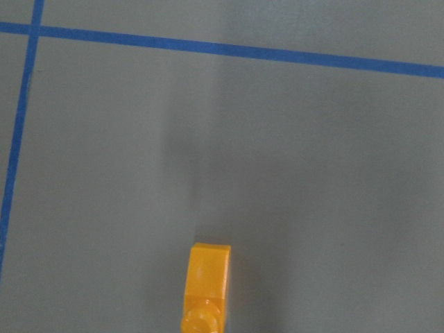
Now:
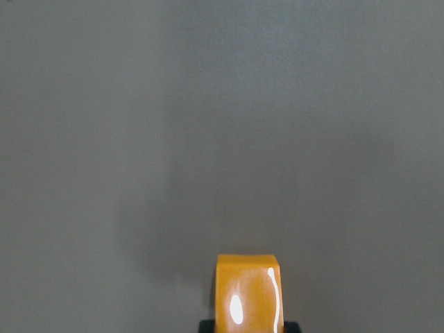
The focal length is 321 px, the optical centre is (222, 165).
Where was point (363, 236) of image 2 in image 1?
[269, 226]
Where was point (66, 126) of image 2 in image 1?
[86, 157]
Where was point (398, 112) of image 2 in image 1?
[292, 147]
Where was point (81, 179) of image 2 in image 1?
[95, 189]
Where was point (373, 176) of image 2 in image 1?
[276, 188]
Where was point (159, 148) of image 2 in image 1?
[142, 170]
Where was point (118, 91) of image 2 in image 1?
[118, 135]
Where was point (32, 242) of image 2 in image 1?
[65, 228]
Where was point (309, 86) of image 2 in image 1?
[235, 131]
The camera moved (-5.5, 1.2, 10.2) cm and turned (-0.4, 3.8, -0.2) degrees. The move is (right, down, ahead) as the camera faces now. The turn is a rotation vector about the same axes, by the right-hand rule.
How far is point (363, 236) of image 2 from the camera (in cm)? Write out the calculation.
Match in image 1: (269, 226)
Lens distortion: small
With the camera's turn undone = (269, 226) rotated by (0.4, -3.8, 0.2) degrees = (247, 223)
Shift in x = 247 - 363 = -116 px
Pixels from centre = 247 - 222 = 25 px
Depth = (focal length × move right - pixels from centre × move ahead) / shift = (321 × (-5.5) - 25 × 10.2) / (-116) = (-1765.5 - 255) / (-116) = -2020.5 / (-116) = 17.4 cm
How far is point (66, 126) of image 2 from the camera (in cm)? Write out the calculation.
Match in image 1: (86, 157)
Lens distortion: small
With the camera's turn undone = (86, 157) rotated by (0.4, -3.8, 0.2) degrees = (60, 154)
Shift in y = 154 - 126 = 28 px
Pixels from centre = 154 - 165 = -11 px
Depth = (focal length × move down - pixels from centre × move ahead) / shift = (321 × 1.2 - (-11) × 10.2) / 28 = (385.2 - (-112.2)) / 28 = 497.4 / 28 = 17.8 cm
